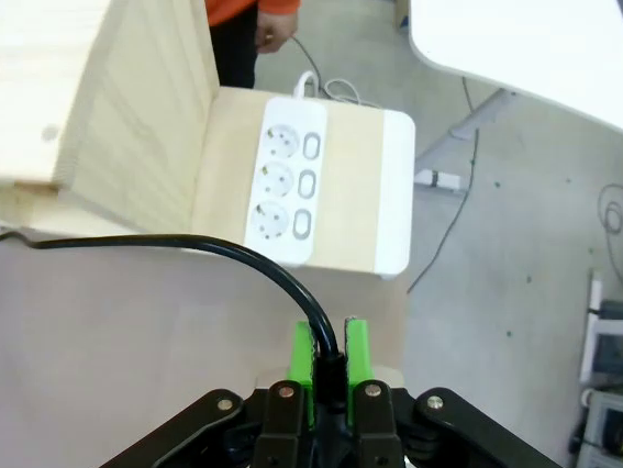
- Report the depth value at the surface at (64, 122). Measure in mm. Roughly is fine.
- 138 mm
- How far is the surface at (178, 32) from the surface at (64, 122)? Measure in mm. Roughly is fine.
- 163 mm
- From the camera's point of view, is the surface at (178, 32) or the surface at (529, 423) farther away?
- the surface at (529, 423)
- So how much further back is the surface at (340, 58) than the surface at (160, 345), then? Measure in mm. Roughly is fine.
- 1075 mm
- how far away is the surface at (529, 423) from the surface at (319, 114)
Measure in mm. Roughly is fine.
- 1626 mm
